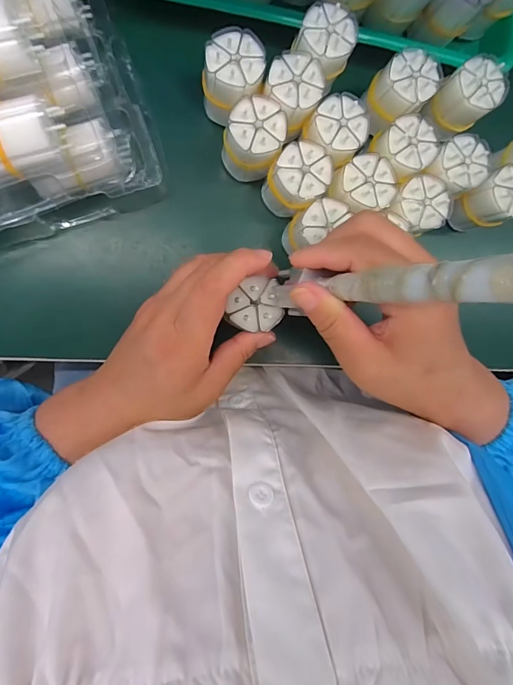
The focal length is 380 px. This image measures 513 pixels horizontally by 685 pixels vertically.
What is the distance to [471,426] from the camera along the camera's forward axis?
0.23 m

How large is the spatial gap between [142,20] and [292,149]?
0.16 meters

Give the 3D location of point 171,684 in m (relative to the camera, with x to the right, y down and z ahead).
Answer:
(-0.029, 0.115, 0.141)

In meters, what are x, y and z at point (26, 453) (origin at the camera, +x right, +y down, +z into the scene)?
(-0.139, 0.065, 0.236)

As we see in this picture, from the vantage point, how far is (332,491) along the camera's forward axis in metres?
0.20

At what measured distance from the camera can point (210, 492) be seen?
19.7 centimetres

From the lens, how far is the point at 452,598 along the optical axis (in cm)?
14.8

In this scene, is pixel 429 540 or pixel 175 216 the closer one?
pixel 429 540

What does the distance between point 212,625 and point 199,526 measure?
0.122ft

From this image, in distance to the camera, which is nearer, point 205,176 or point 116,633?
point 116,633

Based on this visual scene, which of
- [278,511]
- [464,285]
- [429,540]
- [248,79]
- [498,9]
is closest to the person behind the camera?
[464,285]

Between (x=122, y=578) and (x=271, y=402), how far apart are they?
0.487 ft

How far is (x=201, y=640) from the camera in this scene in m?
0.15

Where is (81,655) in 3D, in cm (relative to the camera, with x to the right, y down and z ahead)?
(-6.2, 11.0, 14.7)

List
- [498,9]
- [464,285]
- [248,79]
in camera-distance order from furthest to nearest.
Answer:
[498,9], [248,79], [464,285]

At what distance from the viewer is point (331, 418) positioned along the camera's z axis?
23.2 centimetres

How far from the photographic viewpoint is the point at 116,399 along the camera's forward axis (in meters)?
0.24

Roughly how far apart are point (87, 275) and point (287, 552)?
0.751ft

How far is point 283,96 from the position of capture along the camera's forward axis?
231 millimetres

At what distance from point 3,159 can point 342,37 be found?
0.732 ft

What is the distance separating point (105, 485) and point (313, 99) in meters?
0.26

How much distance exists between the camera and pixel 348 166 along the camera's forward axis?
241 millimetres

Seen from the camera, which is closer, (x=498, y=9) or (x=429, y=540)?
(x=429, y=540)
